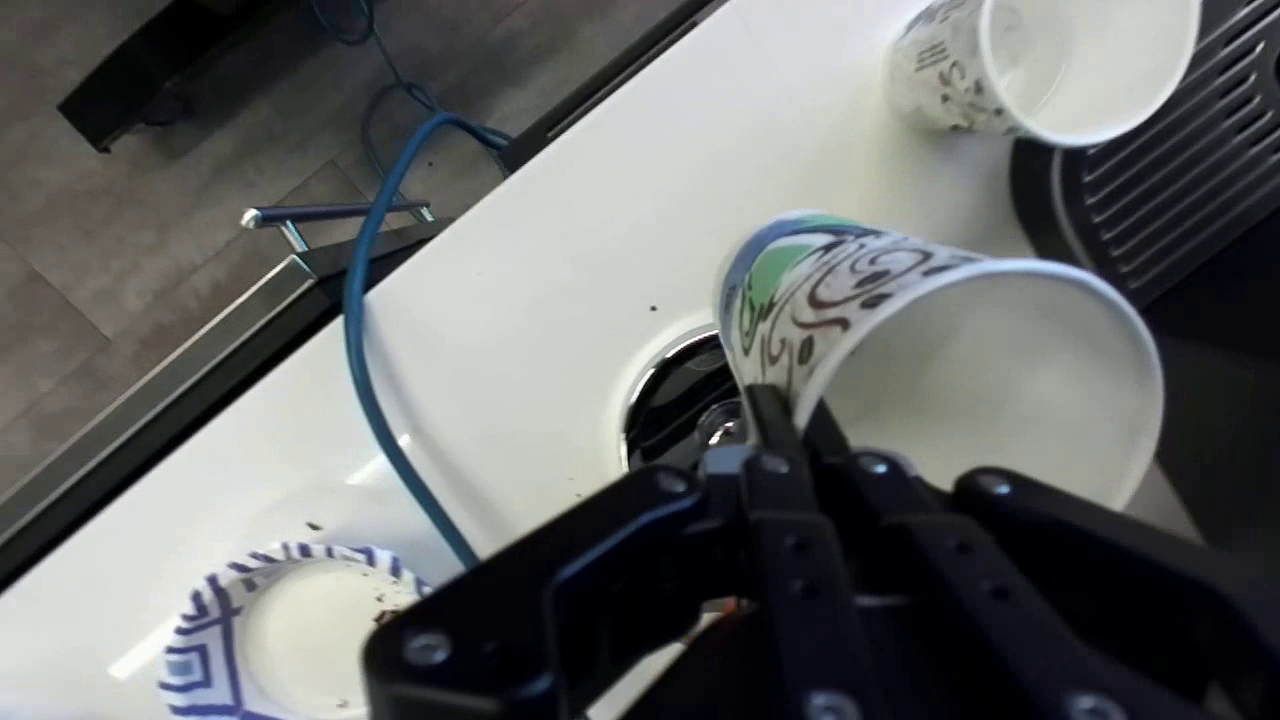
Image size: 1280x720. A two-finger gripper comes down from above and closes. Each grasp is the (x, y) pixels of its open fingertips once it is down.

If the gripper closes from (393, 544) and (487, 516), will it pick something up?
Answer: No

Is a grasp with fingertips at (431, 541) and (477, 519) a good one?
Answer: No

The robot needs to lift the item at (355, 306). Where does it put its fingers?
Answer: [[366, 439], [419, 416]]

